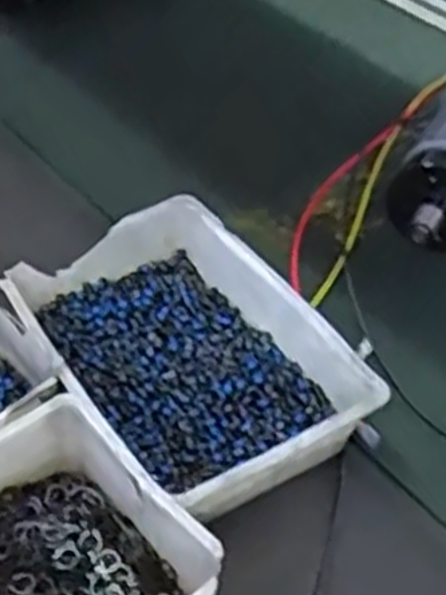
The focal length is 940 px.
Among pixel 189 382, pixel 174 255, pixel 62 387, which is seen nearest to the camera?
pixel 62 387

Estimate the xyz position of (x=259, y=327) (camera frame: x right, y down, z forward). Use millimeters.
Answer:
(22, 19, 584)

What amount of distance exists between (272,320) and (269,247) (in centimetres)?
10.4

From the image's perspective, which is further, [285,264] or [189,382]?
[285,264]

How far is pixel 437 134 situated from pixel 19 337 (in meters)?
0.341

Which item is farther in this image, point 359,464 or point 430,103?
point 430,103

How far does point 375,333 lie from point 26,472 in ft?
0.822

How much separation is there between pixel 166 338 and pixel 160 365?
0.022 m

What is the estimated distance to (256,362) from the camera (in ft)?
1.833

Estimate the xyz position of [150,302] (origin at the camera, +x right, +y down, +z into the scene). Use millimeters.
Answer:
(-46, 3, 602)

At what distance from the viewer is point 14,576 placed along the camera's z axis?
43.9 centimetres

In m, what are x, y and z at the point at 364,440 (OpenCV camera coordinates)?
(0.079, 0.080, 0.530)

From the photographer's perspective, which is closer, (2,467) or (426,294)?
(2,467)

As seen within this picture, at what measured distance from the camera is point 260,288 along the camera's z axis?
585mm

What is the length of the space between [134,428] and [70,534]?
0.276ft

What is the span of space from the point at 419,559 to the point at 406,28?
22.69 inches

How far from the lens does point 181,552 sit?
42.5 centimetres

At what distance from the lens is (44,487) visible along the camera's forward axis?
0.485 meters

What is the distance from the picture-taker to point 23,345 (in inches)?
20.87

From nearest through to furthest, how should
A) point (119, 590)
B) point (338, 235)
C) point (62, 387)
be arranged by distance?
1. point (119, 590)
2. point (62, 387)
3. point (338, 235)

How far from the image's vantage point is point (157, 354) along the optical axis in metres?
0.566

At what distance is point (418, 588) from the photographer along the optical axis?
1.520 ft

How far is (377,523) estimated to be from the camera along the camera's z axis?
492 mm
